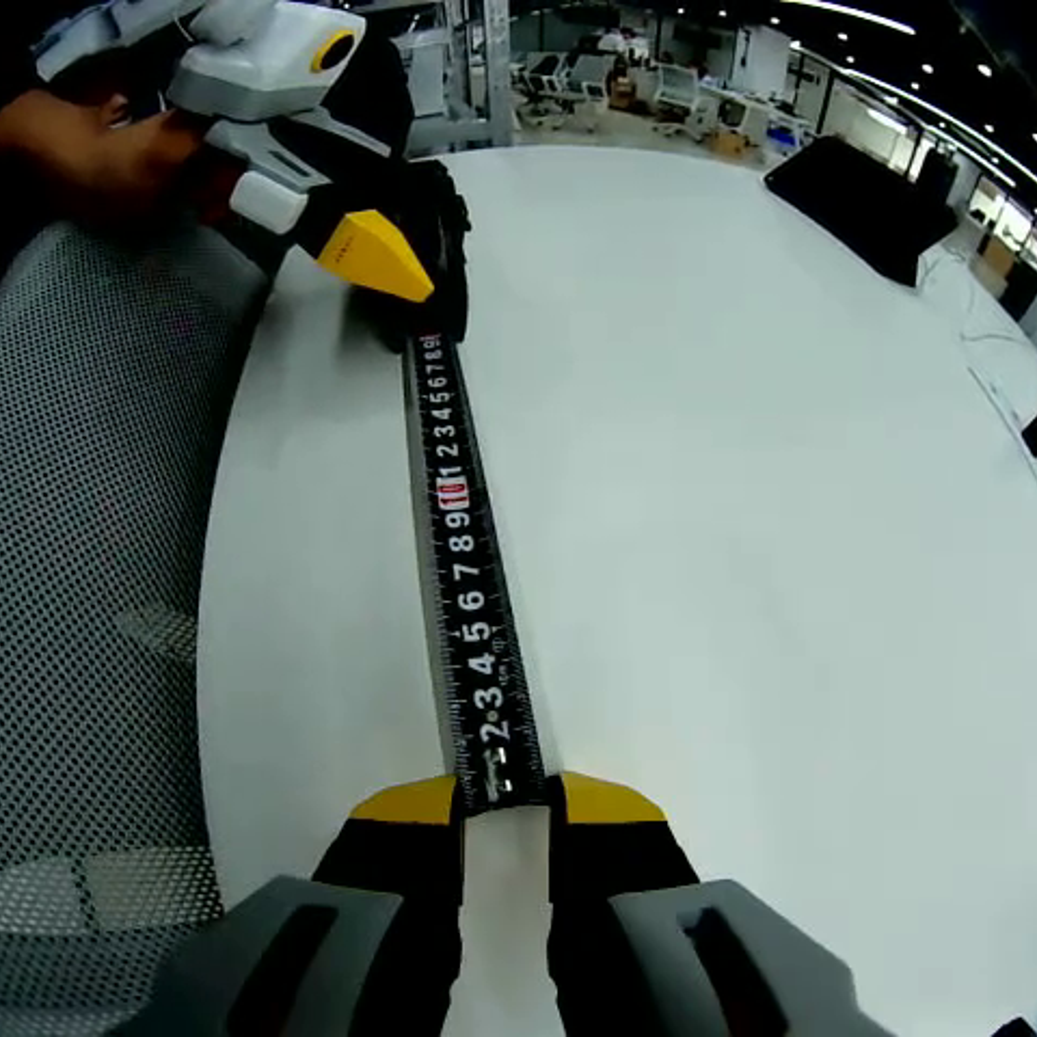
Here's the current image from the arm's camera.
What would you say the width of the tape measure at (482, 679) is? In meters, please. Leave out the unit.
0.022
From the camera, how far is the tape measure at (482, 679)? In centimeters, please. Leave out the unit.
11.9
